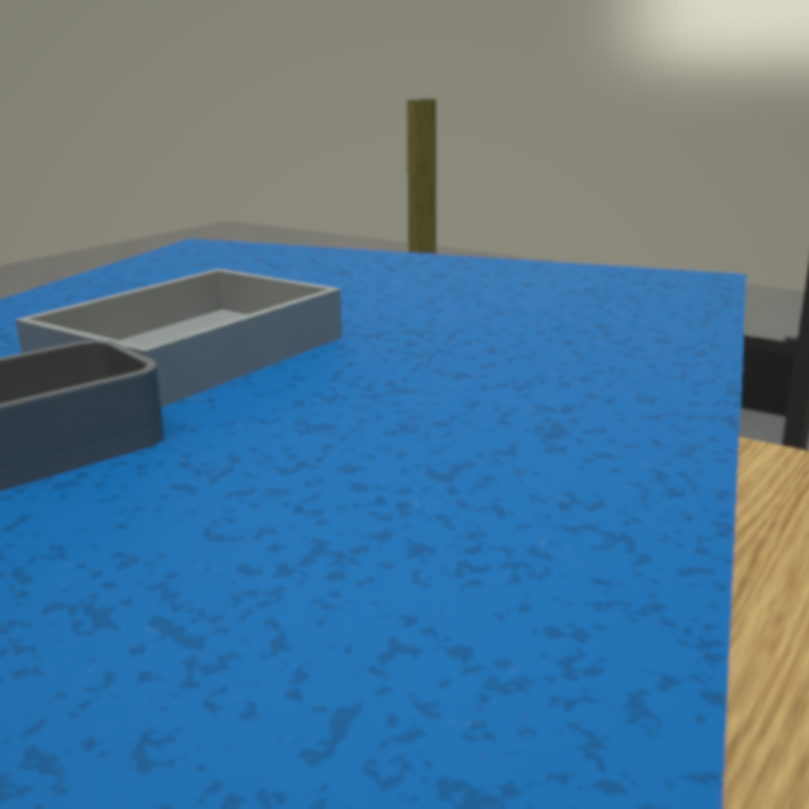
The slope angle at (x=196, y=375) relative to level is 90 degrees.
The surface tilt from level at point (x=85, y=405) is 90 degrees.
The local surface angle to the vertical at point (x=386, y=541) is 90 degrees.
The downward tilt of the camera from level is 21 degrees.
